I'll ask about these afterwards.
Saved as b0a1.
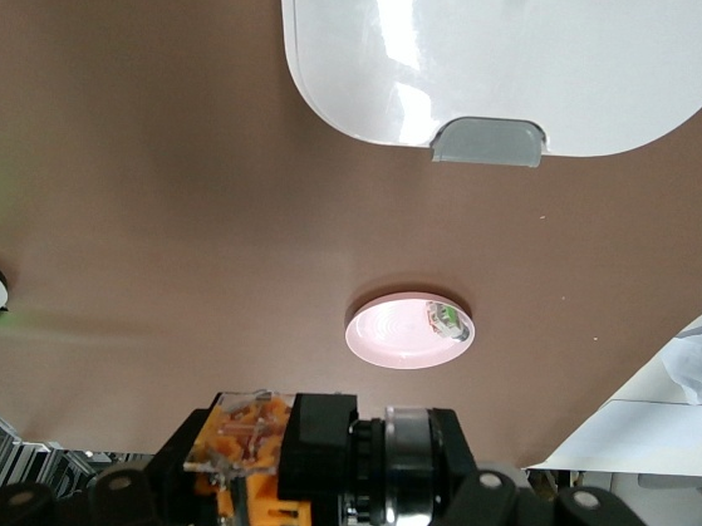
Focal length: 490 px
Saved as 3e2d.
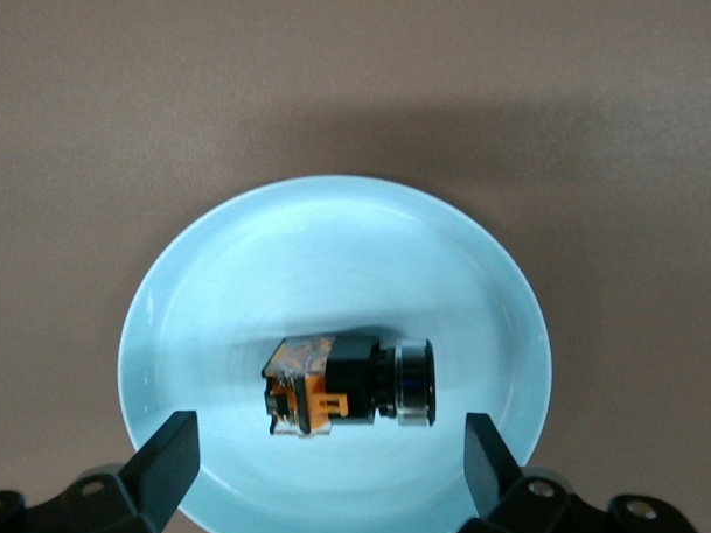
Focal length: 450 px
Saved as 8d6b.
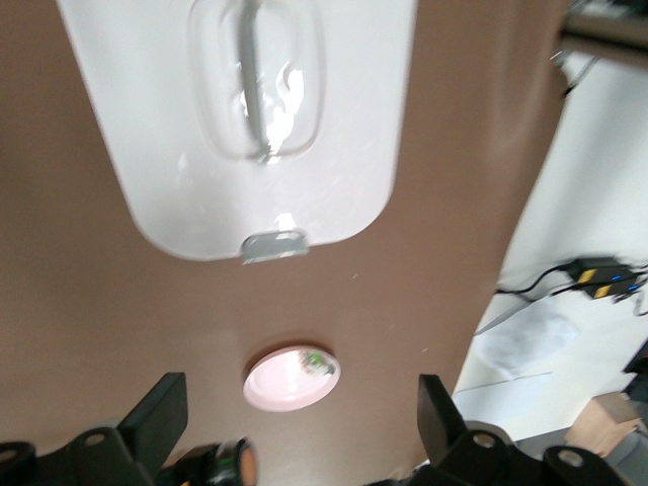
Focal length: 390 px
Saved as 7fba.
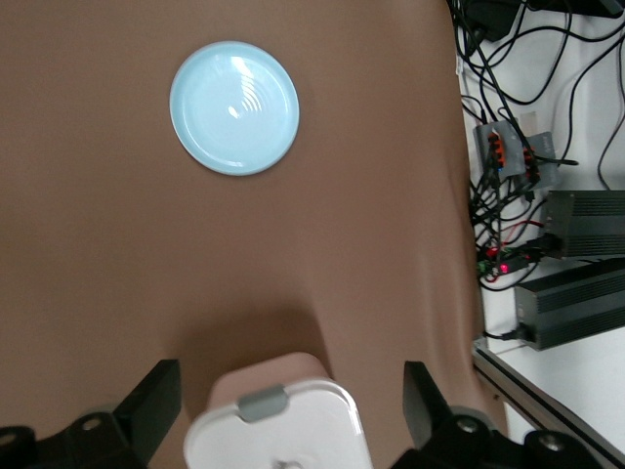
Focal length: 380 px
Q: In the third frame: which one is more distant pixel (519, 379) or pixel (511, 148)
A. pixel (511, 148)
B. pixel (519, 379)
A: B
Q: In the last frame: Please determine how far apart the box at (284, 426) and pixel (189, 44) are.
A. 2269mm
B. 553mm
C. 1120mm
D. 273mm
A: B
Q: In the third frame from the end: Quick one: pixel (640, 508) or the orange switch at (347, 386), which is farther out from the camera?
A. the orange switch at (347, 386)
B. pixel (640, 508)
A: A
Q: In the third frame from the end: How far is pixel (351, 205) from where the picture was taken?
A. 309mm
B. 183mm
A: B
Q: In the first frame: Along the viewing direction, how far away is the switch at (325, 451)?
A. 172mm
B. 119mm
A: B
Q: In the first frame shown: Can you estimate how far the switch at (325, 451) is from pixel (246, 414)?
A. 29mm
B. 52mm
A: A
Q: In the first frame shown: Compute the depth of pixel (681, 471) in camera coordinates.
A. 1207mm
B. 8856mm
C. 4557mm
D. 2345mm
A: A
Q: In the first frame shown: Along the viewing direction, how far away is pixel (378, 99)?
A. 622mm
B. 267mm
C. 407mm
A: B
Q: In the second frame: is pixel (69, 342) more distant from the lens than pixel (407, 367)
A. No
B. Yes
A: B
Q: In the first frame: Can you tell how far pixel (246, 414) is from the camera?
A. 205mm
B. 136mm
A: B
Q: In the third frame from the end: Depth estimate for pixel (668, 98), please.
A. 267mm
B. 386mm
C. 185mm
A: C
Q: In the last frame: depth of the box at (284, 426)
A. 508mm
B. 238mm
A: A
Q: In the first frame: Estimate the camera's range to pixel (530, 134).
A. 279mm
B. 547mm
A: A
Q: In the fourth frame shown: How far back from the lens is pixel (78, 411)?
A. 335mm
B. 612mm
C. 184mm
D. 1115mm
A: B
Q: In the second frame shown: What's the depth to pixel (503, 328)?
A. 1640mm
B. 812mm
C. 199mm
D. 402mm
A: C
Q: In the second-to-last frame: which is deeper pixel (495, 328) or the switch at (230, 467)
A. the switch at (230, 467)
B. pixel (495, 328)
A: B
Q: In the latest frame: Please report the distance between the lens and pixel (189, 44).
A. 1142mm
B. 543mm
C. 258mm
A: B
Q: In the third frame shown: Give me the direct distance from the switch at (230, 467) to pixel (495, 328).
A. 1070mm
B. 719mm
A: B
